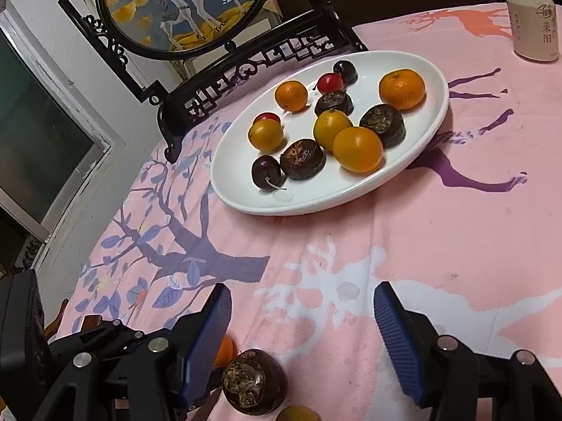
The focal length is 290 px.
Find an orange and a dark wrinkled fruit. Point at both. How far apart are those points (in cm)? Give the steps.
Orange: pixel (402, 90), depth ≈ 22.7 cm
Dark wrinkled fruit: pixel (304, 156), depth ≈ 24.1 cm
Gap in the image plane ≈ 10.7 cm
Depth gap = 24.1 - 22.7 = 1.4 cm
Straight-line distance = √(gap in the image plane² + depth gap²) = √(10.7² + 1.4²) = 10.8 cm
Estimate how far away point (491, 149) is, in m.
0.19
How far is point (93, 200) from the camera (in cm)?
103.9
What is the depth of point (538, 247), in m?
0.13
